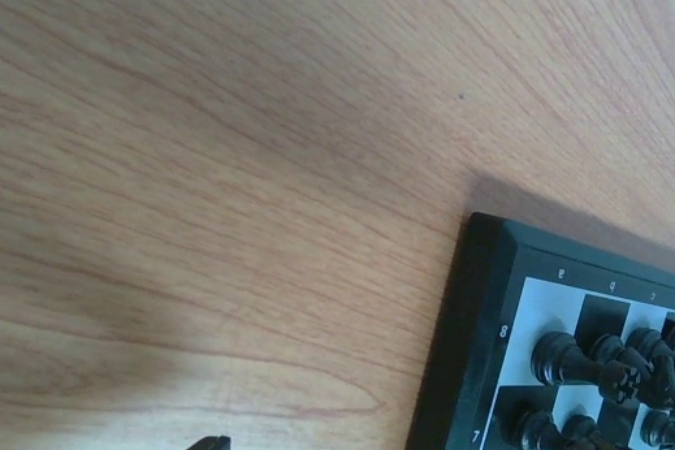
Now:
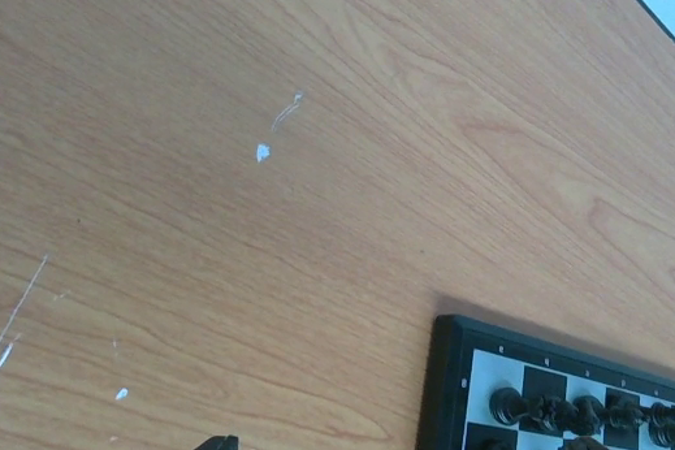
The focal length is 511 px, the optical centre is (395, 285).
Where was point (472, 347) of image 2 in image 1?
[524, 275]
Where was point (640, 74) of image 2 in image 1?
out of view
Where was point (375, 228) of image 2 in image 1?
[385, 43]
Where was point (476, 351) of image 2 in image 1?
[528, 280]
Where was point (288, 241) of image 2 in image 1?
[206, 60]
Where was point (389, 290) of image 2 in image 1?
[400, 168]
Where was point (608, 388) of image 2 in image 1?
[669, 312]
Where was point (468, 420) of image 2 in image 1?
[501, 384]
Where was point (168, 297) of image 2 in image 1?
out of view
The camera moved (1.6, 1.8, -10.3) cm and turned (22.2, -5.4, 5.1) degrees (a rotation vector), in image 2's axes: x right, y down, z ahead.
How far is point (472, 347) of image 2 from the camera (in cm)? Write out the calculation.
Same point in image 1: (524, 275)
Lens distortion: small
With the camera's turn undone = (524, 275) rotated by (-22.2, 5.4, -5.1) degrees = (596, 469)
Shift in x = 596 − 472 = 124 px
Pixels from centre = 596 − 395 = 201 px
Depth = (focal length × move right − pixels from centre × move ahead) ÷ shift = (511 × 1.6 − 201 × (-10.3)) ÷ 124 = (817.6 − (-2070.3)) ÷ 124 = 2887.9 ÷ 124 = 23.3 cm
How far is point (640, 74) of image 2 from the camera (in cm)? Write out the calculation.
Same point in image 1: out of view, so can't triangulate
Depth ≈ 38.2 cm
